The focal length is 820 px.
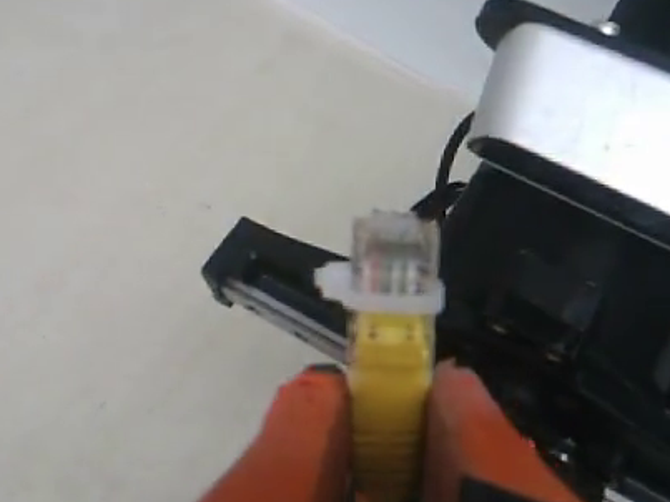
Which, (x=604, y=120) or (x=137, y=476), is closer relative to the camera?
(x=604, y=120)

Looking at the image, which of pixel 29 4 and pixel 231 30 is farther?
pixel 231 30

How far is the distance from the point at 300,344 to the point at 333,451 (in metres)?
0.459

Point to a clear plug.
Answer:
[396,261]

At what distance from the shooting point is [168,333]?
52.3 cm

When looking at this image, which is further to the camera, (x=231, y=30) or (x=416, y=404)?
(x=231, y=30)

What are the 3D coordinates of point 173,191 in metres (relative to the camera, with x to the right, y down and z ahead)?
(-0.119, -0.044, 0.614)

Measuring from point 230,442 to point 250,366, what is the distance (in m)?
0.057

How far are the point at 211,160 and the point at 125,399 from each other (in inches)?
9.22

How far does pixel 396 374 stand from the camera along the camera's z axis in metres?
0.109

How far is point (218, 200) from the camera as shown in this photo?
2.048 ft

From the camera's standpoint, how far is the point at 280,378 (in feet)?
1.735

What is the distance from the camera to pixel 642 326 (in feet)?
0.683

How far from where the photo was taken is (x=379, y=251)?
0.115 meters

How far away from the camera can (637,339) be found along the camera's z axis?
0.209 m

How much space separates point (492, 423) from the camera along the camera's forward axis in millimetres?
97

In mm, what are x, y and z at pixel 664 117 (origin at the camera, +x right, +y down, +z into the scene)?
(71, -29, 172)

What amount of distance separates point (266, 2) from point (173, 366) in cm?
46.6
